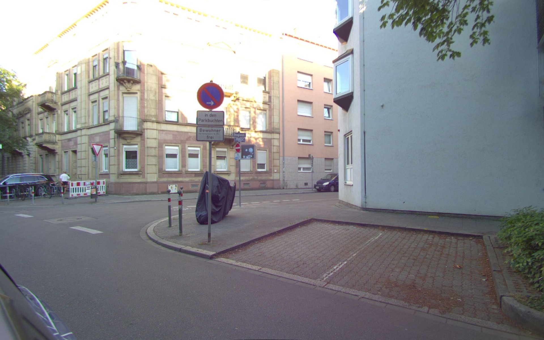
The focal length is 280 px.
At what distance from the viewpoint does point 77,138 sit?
23331 millimetres

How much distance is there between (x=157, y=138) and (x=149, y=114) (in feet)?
5.74

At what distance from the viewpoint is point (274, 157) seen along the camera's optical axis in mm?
25681

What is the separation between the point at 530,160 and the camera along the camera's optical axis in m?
7.49

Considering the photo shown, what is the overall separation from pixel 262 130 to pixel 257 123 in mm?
799

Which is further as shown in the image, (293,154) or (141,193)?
(293,154)

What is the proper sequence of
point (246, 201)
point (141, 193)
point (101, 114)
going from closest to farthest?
point (246, 201), point (141, 193), point (101, 114)

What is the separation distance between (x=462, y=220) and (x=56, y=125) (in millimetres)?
30725

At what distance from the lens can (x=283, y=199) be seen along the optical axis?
18091 millimetres

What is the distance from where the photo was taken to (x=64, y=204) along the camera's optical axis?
1564 centimetres

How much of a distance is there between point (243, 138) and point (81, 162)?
1728cm

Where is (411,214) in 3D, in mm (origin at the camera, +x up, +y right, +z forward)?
(-1425, 4585, 9039)

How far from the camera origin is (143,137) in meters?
19.9

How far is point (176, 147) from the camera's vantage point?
21261mm

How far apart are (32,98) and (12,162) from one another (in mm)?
9601

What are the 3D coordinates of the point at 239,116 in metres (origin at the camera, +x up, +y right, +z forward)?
(4.37, -2.40, 24.07)

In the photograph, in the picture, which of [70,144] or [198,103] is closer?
[198,103]

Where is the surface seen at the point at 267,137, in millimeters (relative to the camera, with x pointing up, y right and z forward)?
(2774, -22, 25545)

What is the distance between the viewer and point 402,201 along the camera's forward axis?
9.27 m

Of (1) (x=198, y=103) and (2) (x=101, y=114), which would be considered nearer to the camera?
(1) (x=198, y=103)

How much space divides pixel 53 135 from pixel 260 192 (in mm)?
19289

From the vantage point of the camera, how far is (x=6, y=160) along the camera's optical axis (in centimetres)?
3519

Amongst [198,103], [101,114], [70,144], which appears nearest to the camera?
[198,103]
